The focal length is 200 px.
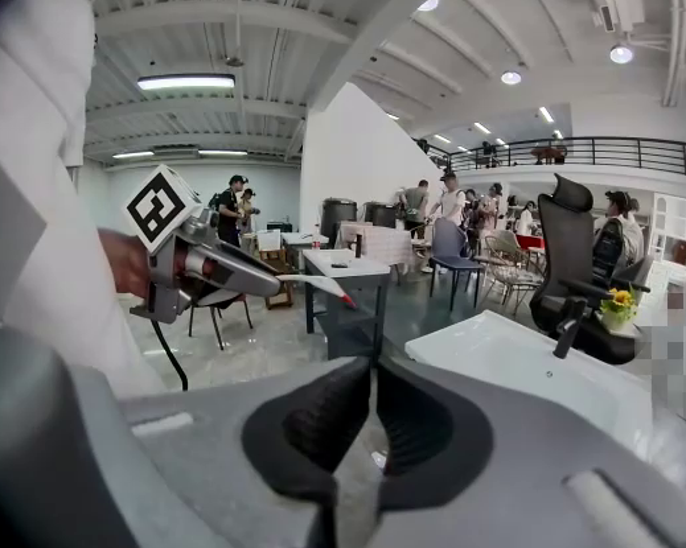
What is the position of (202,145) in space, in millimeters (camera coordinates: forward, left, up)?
(4141, 3735, 3180)

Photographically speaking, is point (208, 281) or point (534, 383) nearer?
point (208, 281)

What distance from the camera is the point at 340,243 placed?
2556 millimetres

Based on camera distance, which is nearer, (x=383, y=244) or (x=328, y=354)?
(x=328, y=354)

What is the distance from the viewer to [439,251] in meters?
1.888

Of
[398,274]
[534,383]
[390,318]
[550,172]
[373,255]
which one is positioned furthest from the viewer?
[550,172]

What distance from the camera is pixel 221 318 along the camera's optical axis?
2.062 meters

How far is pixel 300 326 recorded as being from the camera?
2.030 metres

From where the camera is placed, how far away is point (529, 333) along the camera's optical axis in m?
0.477

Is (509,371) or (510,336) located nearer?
(509,371)

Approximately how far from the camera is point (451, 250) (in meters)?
1.914

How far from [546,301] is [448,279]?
197.4cm

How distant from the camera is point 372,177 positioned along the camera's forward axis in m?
3.730

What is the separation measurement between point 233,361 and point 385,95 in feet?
25.755

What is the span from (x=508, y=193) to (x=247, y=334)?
722.5 centimetres

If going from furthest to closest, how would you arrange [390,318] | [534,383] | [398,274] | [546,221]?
[398,274], [390,318], [546,221], [534,383]

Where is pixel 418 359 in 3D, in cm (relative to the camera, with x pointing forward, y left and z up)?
(46.4, -18.5, -22.1)

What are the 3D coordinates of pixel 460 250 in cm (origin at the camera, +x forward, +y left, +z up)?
(194.0, -128.4, 25.2)

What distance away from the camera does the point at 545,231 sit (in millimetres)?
660

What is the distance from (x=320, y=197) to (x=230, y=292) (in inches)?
120.65

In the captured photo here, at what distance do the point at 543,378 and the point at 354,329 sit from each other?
4.738ft

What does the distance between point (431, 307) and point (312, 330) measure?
1174 mm

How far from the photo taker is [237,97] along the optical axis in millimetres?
2346
